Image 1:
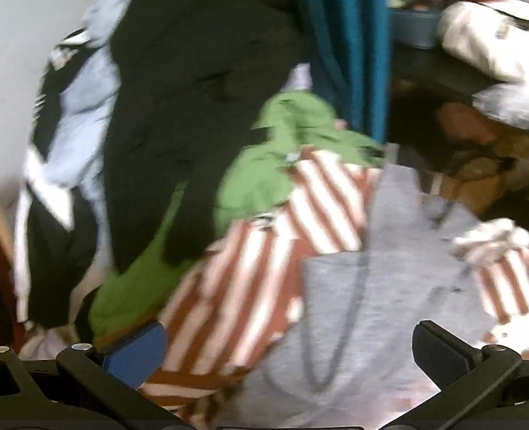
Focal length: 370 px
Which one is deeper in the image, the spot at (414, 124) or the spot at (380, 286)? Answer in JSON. {"estimate": "spot at (414, 124)"}
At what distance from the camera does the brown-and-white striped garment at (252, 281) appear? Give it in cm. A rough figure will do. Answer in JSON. {"estimate_cm": 40}
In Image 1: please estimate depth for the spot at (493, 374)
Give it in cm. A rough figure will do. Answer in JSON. {"estimate_cm": 7}
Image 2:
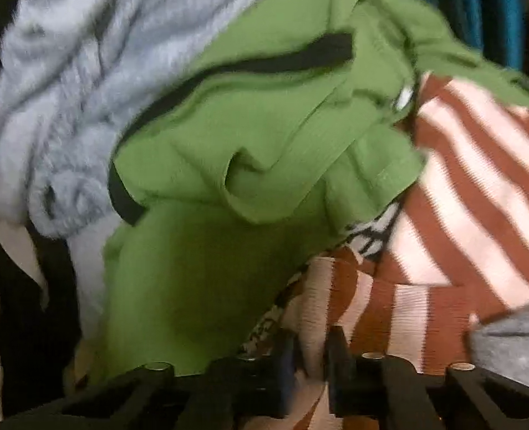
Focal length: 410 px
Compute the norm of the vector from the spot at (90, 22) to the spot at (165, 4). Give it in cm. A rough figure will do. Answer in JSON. {"estimate_cm": 5}
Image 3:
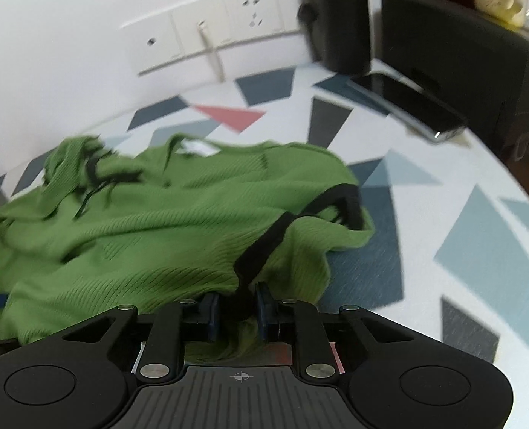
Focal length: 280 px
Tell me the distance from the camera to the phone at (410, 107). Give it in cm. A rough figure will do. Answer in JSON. {"estimate_cm": 30}
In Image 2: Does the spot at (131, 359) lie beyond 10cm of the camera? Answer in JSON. {"estimate": true}
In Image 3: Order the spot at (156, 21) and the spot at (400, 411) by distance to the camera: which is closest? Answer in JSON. {"estimate": "spot at (400, 411)"}
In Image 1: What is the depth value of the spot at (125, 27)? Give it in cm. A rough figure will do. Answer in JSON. {"estimate_cm": 47}
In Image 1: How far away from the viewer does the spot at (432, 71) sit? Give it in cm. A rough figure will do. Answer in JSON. {"estimate_cm": 57}
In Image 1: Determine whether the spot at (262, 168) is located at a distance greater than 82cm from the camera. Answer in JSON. {"estimate": false}
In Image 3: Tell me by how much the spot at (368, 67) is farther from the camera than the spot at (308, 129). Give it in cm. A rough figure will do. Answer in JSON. {"estimate_cm": 8}
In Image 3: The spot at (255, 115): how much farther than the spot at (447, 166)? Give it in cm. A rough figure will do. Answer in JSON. {"estimate_cm": 10}
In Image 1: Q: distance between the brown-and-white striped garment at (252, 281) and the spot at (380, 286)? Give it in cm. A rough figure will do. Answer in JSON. {"estimate_cm": 13}
